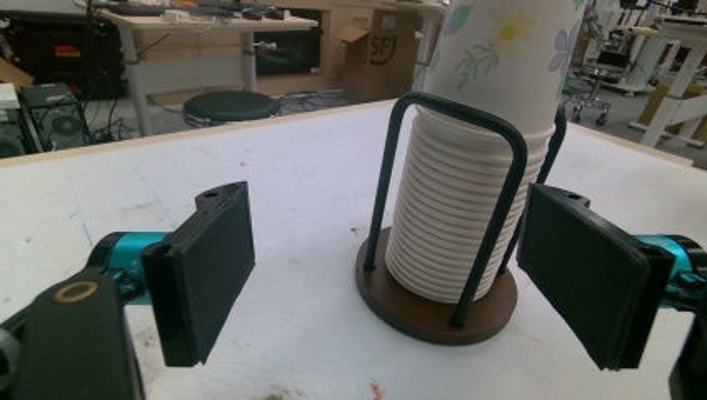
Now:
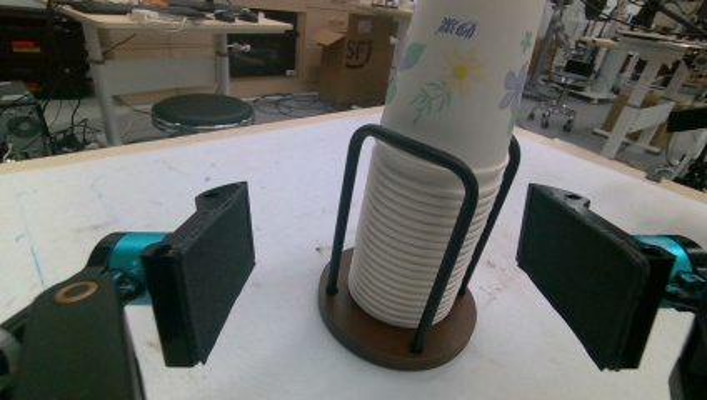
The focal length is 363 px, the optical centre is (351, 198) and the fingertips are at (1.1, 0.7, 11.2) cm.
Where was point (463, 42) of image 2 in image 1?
[511, 1]
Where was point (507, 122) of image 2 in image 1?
[556, 85]
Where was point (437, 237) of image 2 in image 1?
[481, 207]
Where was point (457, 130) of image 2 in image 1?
[505, 94]
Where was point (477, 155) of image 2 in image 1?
[525, 120]
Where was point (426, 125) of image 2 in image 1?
[471, 90]
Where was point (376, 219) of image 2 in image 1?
[416, 190]
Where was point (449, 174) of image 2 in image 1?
[495, 139]
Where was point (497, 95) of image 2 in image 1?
[547, 56]
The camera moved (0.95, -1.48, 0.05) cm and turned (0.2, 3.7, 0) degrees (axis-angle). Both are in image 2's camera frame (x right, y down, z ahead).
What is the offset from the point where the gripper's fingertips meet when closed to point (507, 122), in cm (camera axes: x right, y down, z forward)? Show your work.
Match in image 1: (556, 85)
Lens distortion: small
With the camera's turn undone = (556, 85) rotated by (-0.2, -3.7, 0) degrees = (526, 90)
Shift in y = 90 − 122 = -32 px
Pixels from centre = 90 − 198 = -108 px
Depth = (focal length × move down − pixels from centre × move ahead) ÷ shift = (363 × (-1.48) − (-108) × 0.05) ÷ (-32) = (-537.24 − (-5.4)) ÷ (-32) = -531.84 ÷ (-32) = 16.6 cm
Right of the camera = (x − centre x) × depth ÷ focal length = (507 − 351) × 16.6 ÷ 363 = 7.1 cm
Down from the camera = (y − centre y) × depth ÷ focal length = (122 − 198) × 16.6 ÷ 363 = -3.5 cm
Offset = (right, down, depth) − fingertips = (7.1, -3.5, 16.6) − (1.1, 0.7, 11.2) = (6.0, -4.2, 5.4) cm
Would closing now pinch that exact spot? no
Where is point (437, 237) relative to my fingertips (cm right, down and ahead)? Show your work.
Match in image 1: (481, 207)
Lens distortion: small
With the camera's turn undone = (481, 207) rotated by (-0.2, -3.7, 0) degrees = (455, 208)
Shift in y = 208 − 237 = -29 px
Pixels from centre = 208 − 198 = 10 px
Depth = (focal length × move down − pixels from centre × move ahead) ÷ shift = (363 × (-1.48) − 10 × 0.05) ÷ (-29) = (-537.24 − 0.5) ÷ (-29) = -537.74 ÷ (-29) = 18.5 cm
Right of the camera = (x − centre x) × depth ÷ focal length = (437 − 351) × 18.5 ÷ 363 = 4.4 cm
Down from the camera = (y − centre y) × depth ÷ focal length = (237 − 198) × 18.5 ÷ 363 = 2.0 cm
Offset = (right, down, depth) − fingertips = (4.4, 2.0, 18.5) − (1.1, 0.7, 11.2) = (3.3, 1.3, 7.3) cm
Would closing now pinch that exact spot? no
